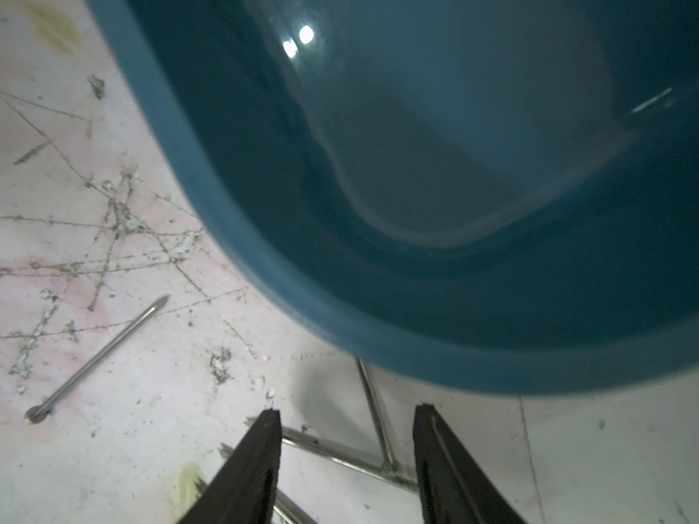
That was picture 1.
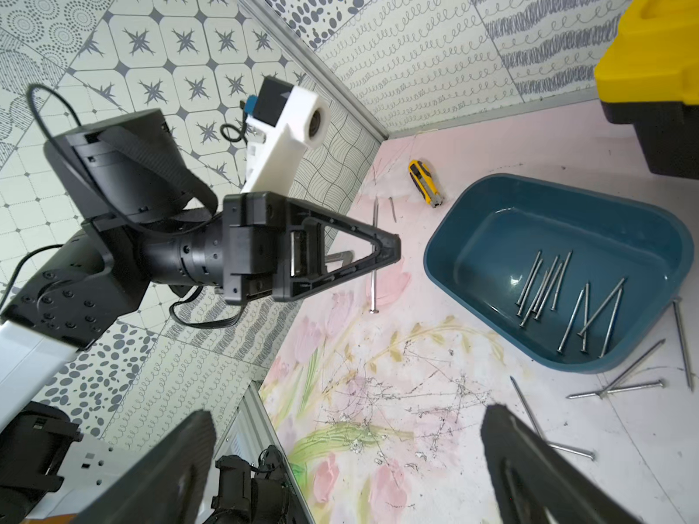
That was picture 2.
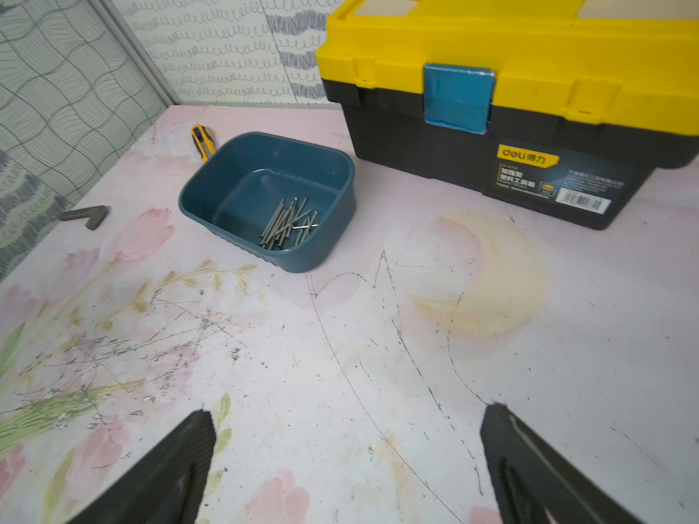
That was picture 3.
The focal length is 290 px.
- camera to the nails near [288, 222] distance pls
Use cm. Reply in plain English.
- The camera is 42.5 centimetres from the nails near [288, 222].
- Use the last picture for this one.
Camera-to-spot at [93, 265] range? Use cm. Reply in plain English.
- Around 48.4 centimetres.
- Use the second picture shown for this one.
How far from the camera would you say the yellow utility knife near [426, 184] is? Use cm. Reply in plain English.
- That's 57.1 centimetres.
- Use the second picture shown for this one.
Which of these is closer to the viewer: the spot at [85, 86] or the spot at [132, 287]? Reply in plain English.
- The spot at [132, 287], I think.
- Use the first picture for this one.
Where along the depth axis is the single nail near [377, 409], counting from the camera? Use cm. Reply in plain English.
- It's roughly 10.7 centimetres from the lens.
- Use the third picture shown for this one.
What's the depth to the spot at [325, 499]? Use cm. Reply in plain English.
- The spot at [325, 499] sits about 25.6 centimetres away.
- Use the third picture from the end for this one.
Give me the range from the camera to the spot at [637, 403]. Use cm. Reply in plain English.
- About 9.8 centimetres.
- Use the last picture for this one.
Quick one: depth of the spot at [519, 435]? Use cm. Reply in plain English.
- It's 8.0 centimetres away.
